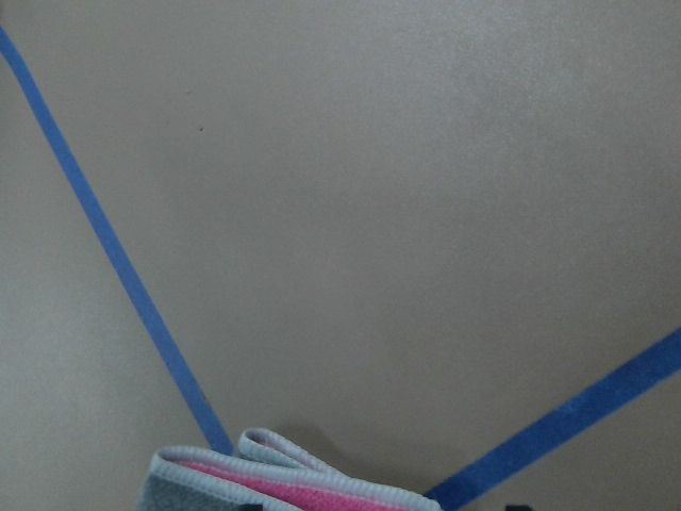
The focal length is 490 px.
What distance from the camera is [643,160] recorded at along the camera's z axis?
16.0 cm

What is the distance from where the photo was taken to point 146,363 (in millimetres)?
229

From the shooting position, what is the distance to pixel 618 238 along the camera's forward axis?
0.527 feet

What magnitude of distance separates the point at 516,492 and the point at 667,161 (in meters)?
0.12

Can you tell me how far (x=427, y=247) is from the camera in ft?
0.61

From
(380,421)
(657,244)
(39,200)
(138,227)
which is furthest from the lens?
(39,200)

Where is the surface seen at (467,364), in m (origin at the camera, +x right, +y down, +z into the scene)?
(0.045, 0.039, 0.175)

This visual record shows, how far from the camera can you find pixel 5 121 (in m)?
0.28

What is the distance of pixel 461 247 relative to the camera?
0.18 metres

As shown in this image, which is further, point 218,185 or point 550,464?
point 218,185

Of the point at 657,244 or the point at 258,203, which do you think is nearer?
the point at 657,244

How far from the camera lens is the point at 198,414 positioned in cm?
21.5

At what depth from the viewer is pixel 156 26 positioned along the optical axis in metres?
0.25

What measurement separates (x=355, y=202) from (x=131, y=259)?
11.8cm

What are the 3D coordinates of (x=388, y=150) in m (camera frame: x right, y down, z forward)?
(0.019, -0.041, 0.194)

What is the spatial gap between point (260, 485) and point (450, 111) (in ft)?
0.50

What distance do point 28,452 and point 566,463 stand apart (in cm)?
25.6

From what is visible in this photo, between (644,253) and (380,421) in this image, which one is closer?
(644,253)

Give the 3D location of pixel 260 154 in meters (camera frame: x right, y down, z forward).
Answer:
(-0.036, -0.044, 0.217)

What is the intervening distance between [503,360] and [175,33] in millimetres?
214

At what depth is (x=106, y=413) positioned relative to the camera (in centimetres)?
23.5

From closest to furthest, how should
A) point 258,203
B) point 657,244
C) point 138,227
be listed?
1. point 657,244
2. point 258,203
3. point 138,227

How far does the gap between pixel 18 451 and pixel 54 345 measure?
0.06m
